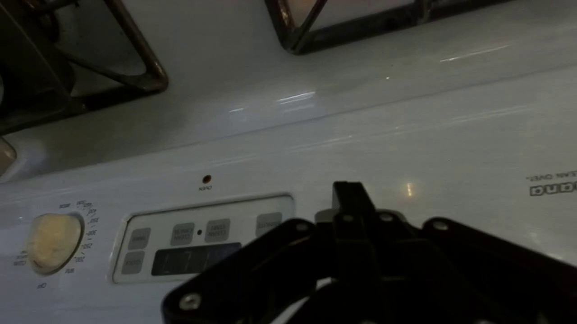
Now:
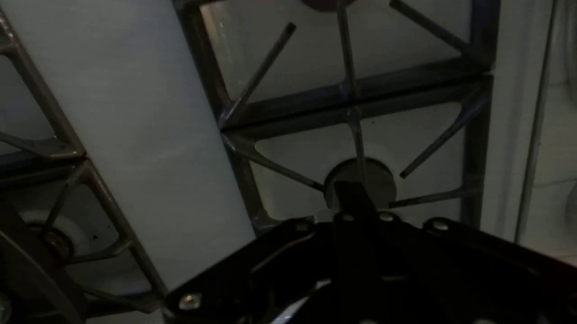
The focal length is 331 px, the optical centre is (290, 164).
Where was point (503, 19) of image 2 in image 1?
out of view
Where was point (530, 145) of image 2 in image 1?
out of view
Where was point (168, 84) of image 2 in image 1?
out of view
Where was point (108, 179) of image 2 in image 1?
out of view
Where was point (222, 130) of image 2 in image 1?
out of view
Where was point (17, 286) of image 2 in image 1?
[2, 54]
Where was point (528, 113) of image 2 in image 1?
out of view
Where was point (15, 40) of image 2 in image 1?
out of view
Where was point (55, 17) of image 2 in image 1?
out of view
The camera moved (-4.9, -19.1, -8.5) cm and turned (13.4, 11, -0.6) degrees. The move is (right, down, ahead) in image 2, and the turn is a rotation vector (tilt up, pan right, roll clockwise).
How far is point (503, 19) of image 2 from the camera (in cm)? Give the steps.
In image 1: out of view, so can't triangulate
Depth: about 28.3 cm
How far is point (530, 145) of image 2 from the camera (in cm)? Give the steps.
In image 1: out of view, so can't triangulate
Depth: about 34.1 cm
